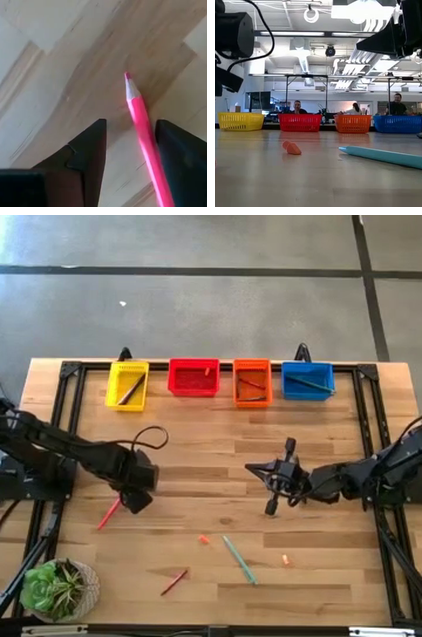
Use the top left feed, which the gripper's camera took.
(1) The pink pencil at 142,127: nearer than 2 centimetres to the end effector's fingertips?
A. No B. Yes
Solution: B
